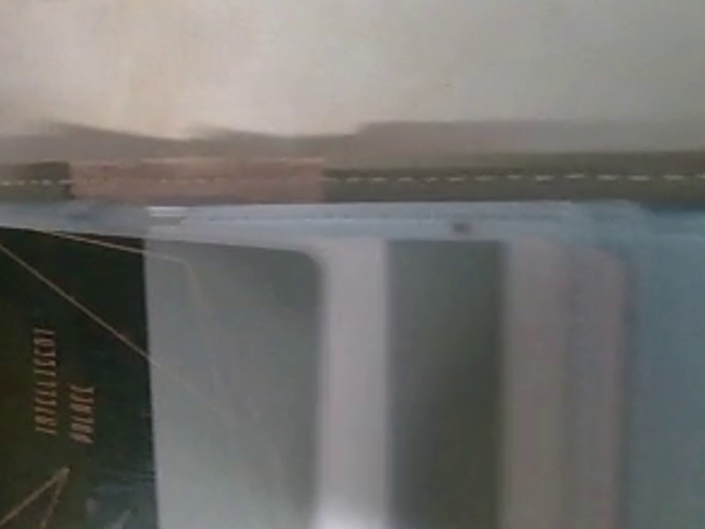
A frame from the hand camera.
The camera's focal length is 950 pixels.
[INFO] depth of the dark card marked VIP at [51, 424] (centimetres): 12
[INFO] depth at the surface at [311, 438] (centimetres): 11
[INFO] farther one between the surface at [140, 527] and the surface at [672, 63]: surface at [140, 527]
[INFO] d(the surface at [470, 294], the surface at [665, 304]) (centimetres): 2
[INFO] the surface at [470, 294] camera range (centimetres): 10
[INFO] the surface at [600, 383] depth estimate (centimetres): 9
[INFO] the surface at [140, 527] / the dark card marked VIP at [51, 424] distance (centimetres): 2
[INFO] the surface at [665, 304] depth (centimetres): 9
